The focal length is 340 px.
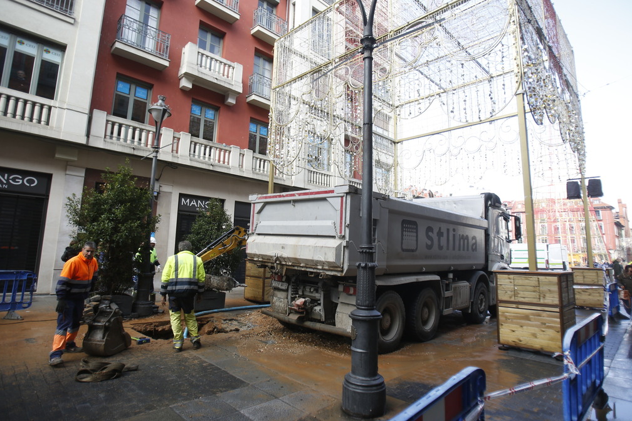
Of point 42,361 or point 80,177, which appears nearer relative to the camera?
point 42,361

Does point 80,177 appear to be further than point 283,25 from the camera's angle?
No

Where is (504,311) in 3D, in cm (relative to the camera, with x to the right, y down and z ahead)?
(333, 177, 602)

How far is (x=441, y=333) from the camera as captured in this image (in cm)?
734

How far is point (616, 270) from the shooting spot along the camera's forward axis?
50.5 ft

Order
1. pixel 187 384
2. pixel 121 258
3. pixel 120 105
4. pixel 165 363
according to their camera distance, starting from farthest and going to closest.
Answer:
1. pixel 120 105
2. pixel 121 258
3. pixel 165 363
4. pixel 187 384

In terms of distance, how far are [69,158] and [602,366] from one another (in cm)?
1317

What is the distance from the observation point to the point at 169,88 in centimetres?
1309

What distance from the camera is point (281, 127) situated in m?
11.1

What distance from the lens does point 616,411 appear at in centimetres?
366

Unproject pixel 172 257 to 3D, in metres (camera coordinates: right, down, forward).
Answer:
(-2.43, 0.80, 5.85)

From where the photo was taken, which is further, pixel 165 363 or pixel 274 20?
pixel 274 20

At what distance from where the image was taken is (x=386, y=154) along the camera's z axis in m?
11.4

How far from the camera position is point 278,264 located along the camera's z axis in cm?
591

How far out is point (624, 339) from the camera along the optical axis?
704 cm

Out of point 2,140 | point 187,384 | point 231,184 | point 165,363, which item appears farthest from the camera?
point 231,184

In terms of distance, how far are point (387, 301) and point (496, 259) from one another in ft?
17.3

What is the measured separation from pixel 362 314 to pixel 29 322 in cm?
702

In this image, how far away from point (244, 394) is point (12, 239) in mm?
9970

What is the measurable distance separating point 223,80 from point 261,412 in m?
13.2

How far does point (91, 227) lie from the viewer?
7.19 m

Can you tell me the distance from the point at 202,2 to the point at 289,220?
12.5m

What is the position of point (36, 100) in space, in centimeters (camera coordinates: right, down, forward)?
(-811, -320, 998)
